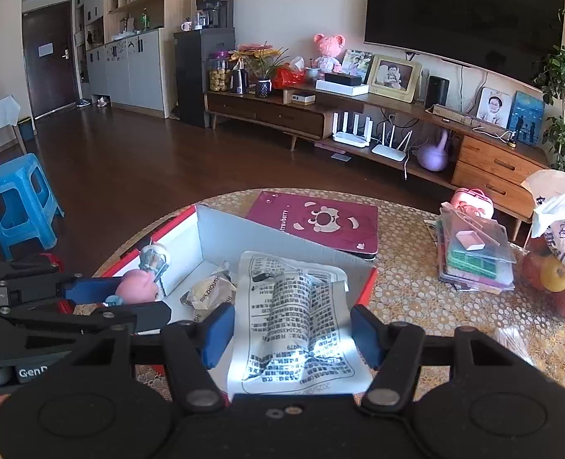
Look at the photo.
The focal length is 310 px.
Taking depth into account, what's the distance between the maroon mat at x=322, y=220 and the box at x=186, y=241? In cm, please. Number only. 25.8
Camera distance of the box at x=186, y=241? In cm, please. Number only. 45.3
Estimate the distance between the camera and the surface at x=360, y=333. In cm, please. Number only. 11.2
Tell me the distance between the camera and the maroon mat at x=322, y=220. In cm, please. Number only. 58.0
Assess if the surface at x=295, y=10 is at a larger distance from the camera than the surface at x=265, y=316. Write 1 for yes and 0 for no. 1
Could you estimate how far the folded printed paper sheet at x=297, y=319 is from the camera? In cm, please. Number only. 13.4
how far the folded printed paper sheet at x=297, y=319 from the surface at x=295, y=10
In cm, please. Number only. 240.8
